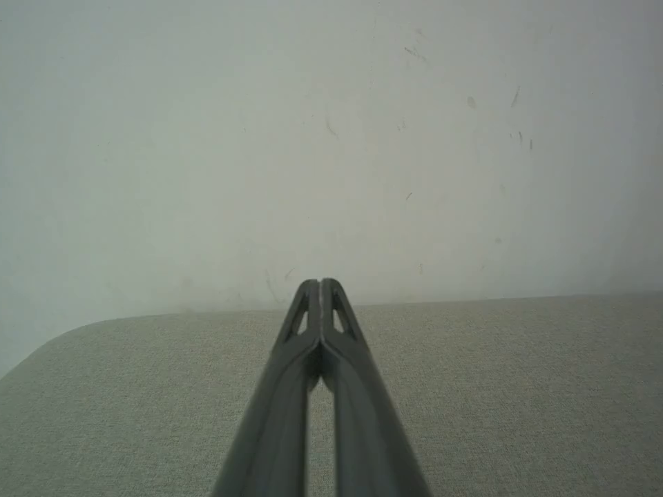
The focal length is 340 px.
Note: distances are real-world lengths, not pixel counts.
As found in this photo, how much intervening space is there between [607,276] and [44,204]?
98.5 cm

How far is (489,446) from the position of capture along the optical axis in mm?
249

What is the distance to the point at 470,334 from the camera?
0.383 metres

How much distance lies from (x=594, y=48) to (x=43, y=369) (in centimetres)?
82.2

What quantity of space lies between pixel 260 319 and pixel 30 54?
49.6 cm

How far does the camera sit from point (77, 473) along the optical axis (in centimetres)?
25.4

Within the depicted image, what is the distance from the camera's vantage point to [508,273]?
1.976 ft

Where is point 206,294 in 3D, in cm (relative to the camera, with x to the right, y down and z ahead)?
(-22.5, 8.3, 61.5)

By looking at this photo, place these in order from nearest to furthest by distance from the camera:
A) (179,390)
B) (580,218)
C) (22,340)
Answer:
(179,390) → (580,218) → (22,340)

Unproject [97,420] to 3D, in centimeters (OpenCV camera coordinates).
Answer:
(-21.0, 15.5, 30.1)

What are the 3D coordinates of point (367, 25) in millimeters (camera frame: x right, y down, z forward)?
(49, -298, 440)

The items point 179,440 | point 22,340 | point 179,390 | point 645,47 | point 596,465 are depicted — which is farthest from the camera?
point 22,340

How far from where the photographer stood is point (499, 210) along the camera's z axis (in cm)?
55.2

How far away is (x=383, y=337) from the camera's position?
386 millimetres

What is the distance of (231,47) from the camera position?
0.452 meters

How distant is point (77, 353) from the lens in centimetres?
41.1

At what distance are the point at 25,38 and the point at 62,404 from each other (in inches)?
19.28

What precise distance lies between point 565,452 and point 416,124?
0.419m

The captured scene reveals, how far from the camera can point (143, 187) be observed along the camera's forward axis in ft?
1.741

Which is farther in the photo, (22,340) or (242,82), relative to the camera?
(22,340)

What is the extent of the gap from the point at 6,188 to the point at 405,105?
2.101 ft

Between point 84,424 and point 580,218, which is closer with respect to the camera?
point 84,424

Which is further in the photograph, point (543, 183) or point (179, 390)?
point (543, 183)
